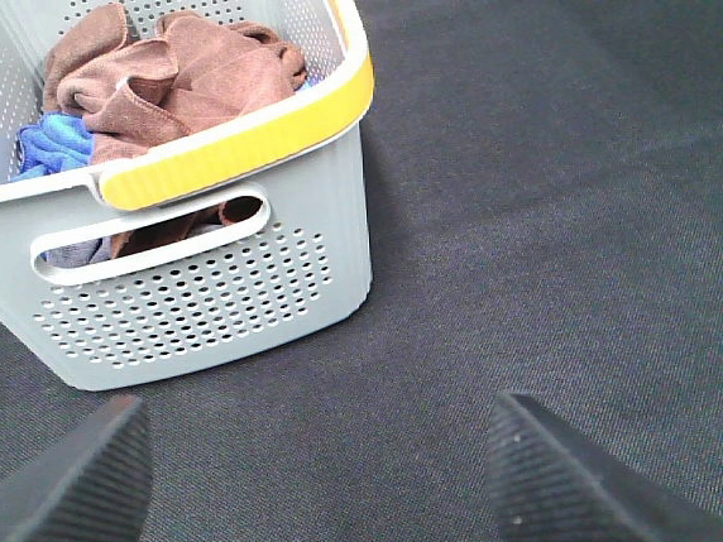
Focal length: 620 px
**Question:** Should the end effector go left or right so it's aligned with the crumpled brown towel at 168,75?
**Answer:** Left.

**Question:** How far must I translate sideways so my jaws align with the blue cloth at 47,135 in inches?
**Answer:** Left 7.9 inches.

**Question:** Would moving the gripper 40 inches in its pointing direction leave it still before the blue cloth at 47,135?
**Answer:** No.

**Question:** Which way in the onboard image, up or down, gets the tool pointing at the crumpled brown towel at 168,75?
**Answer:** Up.

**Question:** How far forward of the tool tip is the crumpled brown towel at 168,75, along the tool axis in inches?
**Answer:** About 15.8 inches.

